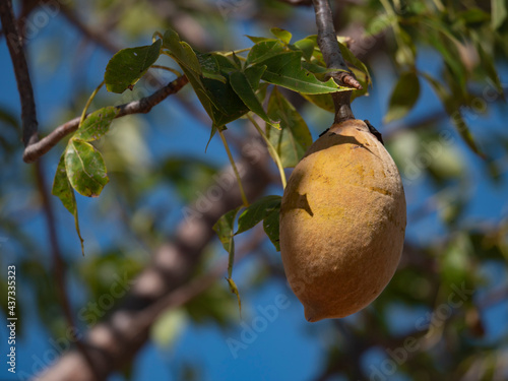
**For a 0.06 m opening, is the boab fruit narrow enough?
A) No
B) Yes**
A

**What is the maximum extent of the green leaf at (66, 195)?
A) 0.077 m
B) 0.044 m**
A

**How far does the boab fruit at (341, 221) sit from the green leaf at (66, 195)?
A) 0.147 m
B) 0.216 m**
B

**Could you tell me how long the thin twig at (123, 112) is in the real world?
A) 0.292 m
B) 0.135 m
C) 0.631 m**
B

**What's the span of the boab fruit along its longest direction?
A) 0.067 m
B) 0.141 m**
B

